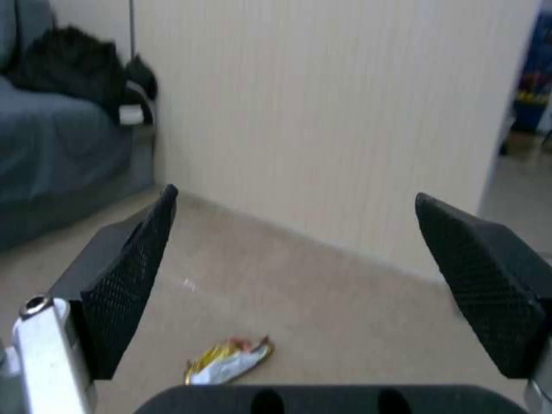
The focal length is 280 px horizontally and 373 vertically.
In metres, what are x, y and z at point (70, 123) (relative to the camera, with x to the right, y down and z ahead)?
(-0.611, -0.187, 0.830)

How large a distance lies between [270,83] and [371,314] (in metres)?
0.646

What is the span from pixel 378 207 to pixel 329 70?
1.223 ft

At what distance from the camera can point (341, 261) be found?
939 millimetres

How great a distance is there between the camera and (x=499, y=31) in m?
0.740

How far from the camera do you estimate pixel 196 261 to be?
83.9 cm

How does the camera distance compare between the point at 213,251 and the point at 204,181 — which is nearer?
the point at 213,251

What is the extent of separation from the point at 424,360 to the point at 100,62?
130.6 cm

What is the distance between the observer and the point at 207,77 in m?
1.061

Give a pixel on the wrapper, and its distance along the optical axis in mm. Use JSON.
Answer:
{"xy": [227, 361], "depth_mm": 537}

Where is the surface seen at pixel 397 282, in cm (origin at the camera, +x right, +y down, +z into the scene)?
(37.8, 17.6, 87.9)

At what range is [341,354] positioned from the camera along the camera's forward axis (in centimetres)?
62.6

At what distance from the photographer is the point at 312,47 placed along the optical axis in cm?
90.9

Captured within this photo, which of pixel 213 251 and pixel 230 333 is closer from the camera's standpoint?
pixel 230 333

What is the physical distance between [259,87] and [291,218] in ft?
1.220

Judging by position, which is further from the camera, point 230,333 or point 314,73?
point 314,73

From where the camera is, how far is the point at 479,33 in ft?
2.479

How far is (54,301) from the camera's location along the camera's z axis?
72 mm
